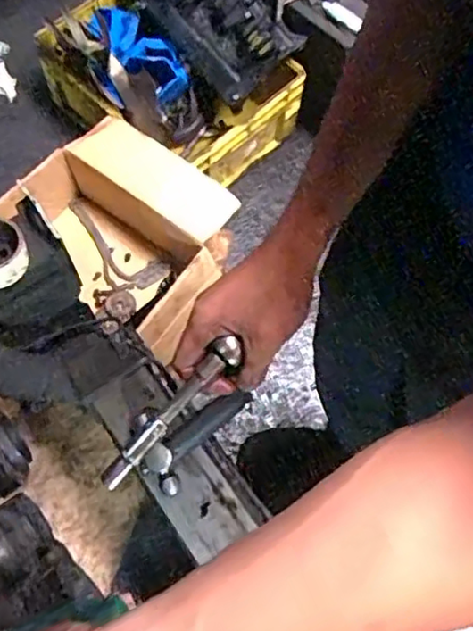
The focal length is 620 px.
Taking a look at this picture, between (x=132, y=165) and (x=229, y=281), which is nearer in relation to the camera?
(x=229, y=281)

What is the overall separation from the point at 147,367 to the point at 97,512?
0.468m

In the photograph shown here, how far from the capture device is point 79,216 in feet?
4.793

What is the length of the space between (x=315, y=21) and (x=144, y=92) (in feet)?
1.401

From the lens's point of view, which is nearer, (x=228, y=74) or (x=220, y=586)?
(x=220, y=586)

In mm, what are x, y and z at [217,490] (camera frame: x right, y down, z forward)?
(-27, 232, 857)

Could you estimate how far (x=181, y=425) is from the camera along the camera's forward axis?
860mm

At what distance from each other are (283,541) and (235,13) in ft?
4.433

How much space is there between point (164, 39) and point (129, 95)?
0.615ft

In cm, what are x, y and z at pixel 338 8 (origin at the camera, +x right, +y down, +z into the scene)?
(23.5, -70.4, 137.8)

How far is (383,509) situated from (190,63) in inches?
53.53

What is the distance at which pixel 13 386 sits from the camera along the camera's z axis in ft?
2.976

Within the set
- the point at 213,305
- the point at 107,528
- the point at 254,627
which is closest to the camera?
the point at 254,627

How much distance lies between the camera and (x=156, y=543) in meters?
1.263

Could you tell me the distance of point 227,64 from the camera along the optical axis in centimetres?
141.0

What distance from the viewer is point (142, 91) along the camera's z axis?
1416mm

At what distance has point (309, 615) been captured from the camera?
1.041 feet

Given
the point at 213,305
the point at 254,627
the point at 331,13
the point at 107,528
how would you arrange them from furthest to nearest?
the point at 331,13, the point at 107,528, the point at 213,305, the point at 254,627

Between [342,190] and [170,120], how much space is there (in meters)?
1.152

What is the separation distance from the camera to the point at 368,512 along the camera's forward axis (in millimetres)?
312

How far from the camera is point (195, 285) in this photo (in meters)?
1.259

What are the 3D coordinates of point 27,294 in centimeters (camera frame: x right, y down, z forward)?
(-31.4, -3.1, 91.9)

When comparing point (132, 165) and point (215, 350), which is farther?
point (132, 165)
